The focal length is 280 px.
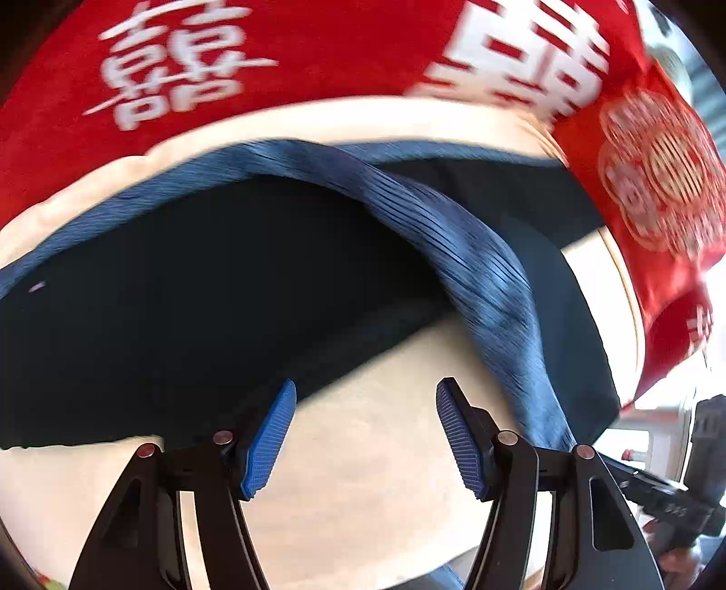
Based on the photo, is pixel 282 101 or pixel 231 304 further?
pixel 282 101

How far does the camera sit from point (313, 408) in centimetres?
16.5

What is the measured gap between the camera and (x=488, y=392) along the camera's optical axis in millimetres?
194

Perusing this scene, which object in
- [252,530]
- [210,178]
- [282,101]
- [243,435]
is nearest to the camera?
[243,435]

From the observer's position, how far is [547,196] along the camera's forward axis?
28.5 cm

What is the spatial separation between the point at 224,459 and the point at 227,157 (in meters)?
0.21

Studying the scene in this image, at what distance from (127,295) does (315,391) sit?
159 millimetres

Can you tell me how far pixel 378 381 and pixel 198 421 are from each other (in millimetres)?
118

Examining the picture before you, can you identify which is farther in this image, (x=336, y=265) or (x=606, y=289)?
(x=606, y=289)

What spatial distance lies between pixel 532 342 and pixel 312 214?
0.18 meters

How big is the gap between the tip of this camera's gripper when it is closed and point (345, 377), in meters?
0.04

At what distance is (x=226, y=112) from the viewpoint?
206mm

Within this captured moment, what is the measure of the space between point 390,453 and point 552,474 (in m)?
0.13

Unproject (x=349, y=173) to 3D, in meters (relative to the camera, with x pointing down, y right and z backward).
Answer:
(-0.096, -0.011, -0.181)

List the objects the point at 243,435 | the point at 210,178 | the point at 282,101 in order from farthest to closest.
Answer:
1. the point at 282,101
2. the point at 210,178
3. the point at 243,435

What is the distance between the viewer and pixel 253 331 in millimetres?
165

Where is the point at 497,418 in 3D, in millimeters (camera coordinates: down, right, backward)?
(85, 103, -191)

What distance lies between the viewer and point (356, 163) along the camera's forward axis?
0.18 metres

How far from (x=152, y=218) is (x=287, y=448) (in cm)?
19.7

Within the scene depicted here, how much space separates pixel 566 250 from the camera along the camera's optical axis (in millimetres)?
265

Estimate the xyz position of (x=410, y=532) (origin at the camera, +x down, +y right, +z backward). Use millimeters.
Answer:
(170, 34, -163)

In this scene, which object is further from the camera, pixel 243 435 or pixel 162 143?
pixel 162 143

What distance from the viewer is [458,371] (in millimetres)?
192

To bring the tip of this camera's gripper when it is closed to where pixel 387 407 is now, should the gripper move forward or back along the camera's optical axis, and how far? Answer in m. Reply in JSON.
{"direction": "forward", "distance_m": 0.045}

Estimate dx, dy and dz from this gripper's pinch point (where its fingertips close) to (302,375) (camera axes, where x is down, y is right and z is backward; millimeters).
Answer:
(4, -37, -30)

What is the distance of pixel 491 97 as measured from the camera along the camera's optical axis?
29.4 centimetres

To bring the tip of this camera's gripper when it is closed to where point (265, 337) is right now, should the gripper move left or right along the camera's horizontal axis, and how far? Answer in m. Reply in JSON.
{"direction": "left", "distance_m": 0.062}
